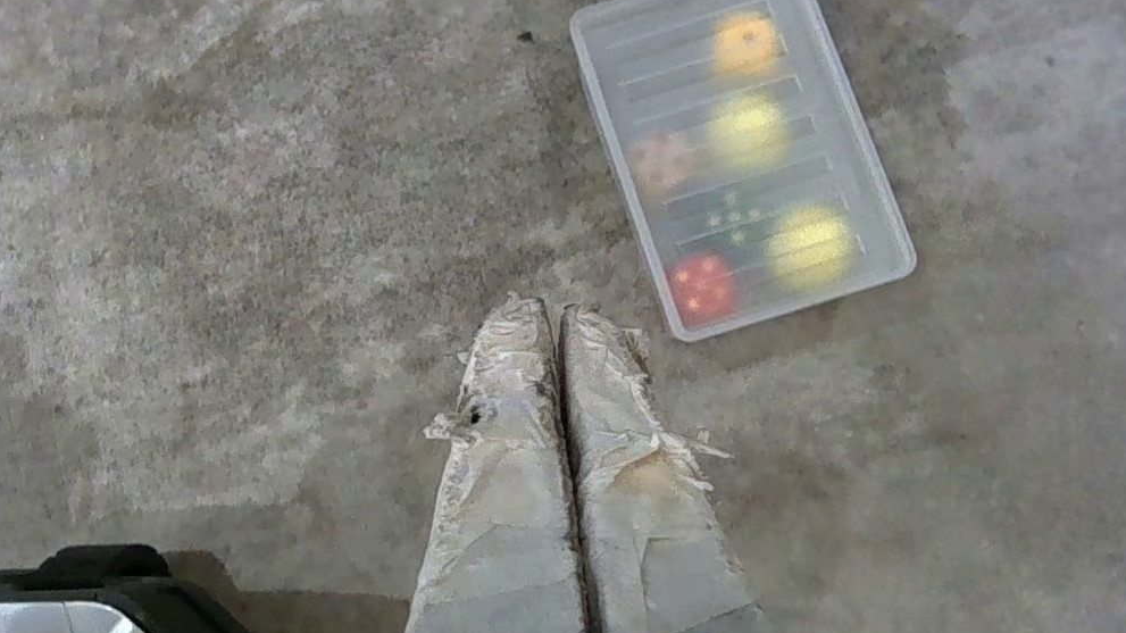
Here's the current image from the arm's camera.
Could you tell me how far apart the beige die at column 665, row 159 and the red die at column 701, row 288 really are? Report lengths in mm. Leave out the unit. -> 105
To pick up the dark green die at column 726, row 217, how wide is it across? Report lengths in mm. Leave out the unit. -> 49
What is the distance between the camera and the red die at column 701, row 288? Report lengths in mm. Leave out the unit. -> 561
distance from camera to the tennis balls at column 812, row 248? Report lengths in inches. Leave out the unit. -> 21.9
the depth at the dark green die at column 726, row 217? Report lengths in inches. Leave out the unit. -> 22.3
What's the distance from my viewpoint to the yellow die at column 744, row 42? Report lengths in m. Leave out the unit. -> 0.576
